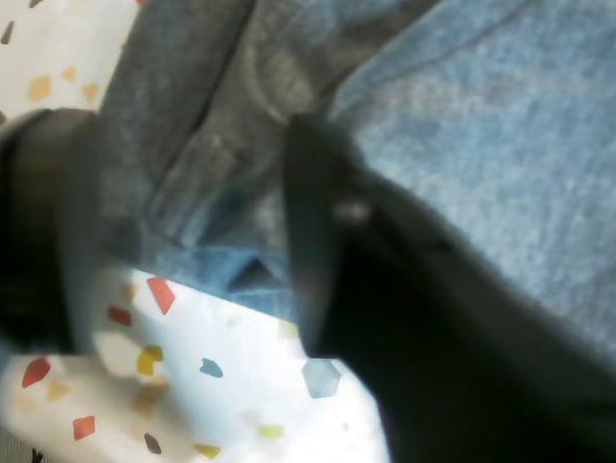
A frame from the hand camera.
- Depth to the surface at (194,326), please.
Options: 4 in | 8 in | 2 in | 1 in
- 8 in
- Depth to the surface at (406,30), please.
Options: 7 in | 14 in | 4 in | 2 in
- 7 in
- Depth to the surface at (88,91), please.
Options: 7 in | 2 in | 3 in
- 7 in
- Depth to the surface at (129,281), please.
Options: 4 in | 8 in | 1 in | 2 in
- 8 in
